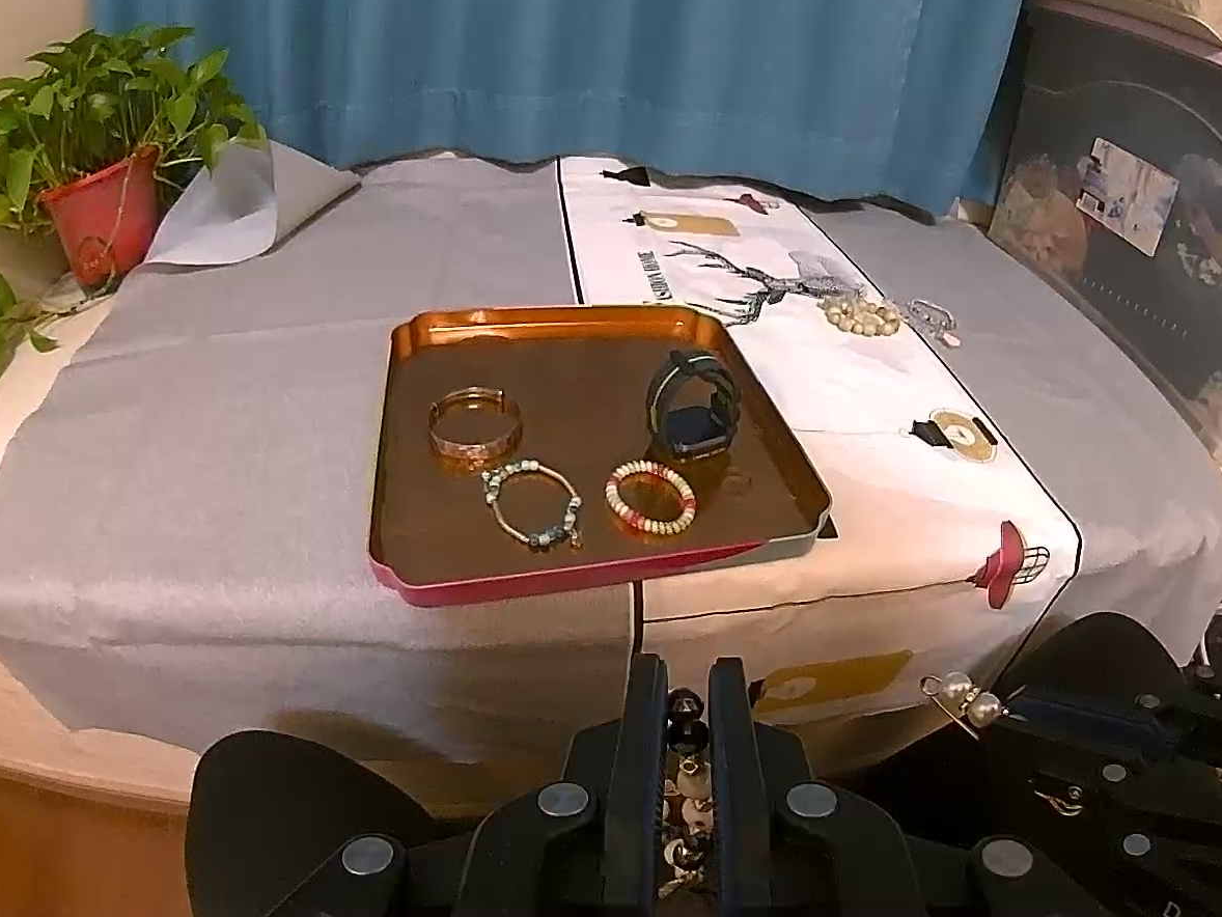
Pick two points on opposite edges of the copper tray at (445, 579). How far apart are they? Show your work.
Physical size: about 25.8 cm
Edge pixels: (375, 465), (785, 421)
Size in the image = sqrt((785 - 375)^2 + (465 - 421)^2) = 412 px
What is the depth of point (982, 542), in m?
0.39
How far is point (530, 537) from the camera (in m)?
0.33
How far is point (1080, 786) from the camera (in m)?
0.14
